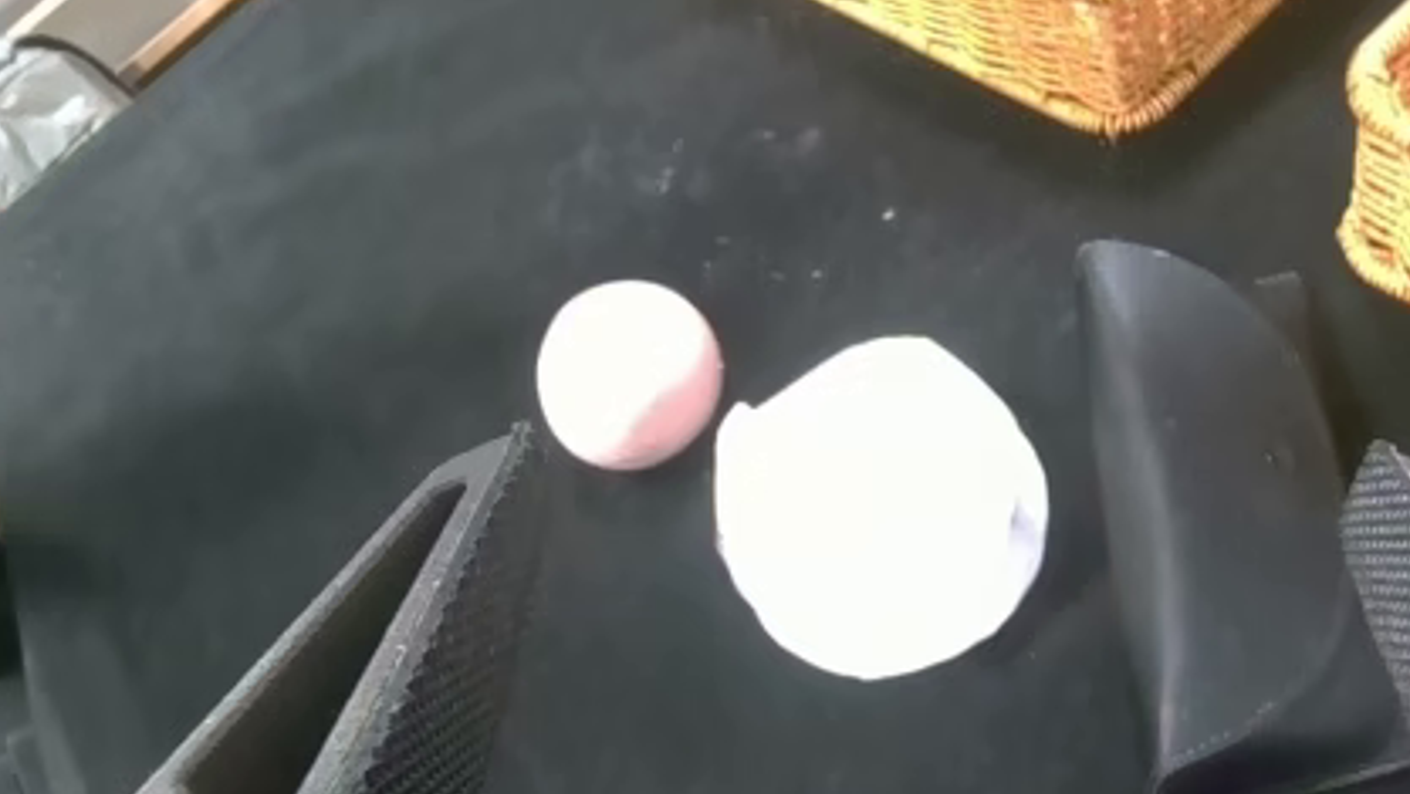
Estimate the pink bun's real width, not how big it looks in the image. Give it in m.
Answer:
About 0.067 meters across.
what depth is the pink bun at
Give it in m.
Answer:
Its depth is about 0.384 meters.
